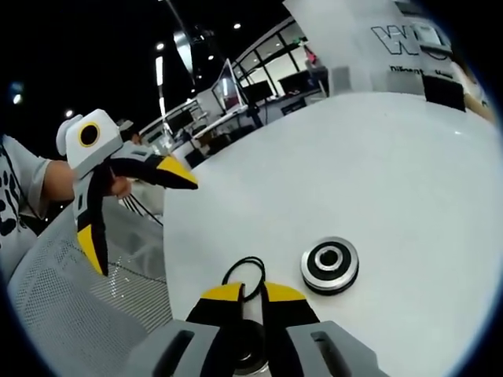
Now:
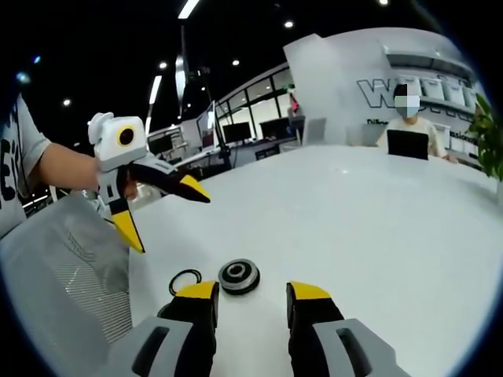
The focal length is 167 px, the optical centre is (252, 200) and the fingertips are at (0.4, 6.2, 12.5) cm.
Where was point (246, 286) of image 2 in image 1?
[344, 283]
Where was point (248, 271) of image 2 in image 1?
[347, 259]
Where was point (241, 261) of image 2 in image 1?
[329, 241]
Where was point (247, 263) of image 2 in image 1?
[340, 245]
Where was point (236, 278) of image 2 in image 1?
[331, 273]
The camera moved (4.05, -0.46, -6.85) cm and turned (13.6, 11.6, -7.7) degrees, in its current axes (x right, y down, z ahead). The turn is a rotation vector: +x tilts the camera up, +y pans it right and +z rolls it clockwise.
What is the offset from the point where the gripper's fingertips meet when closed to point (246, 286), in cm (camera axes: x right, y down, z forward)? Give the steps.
Same point in image 1: (344, 283)
Lens distortion: too large to triangulate
Estimated depth ≈ 14.7 cm
Right of the camera ≈ -0.6 cm
Down from the camera ≈ 8.3 cm
Offset = (right, down, depth) − fingertips = (-0.6, 8.3, 14.7) − (0.4, 6.2, 12.5) = (-1.0, 2.1, 2.2) cm
Is that point where the fingertips would close? no
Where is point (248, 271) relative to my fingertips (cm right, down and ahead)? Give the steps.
Same point in image 1: (347, 259)
Lens distortion: too large to triangulate
Estimated depth ≈ 15.9 cm
Right of the camera ≈ -0.4 cm
Down from the camera ≈ 7.2 cm
Offset = (right, down, depth) − fingertips = (-0.4, 7.2, 15.9) − (0.4, 6.2, 12.5) = (-0.8, 1.0, 3.4) cm
Is that point where the fingertips would close? no
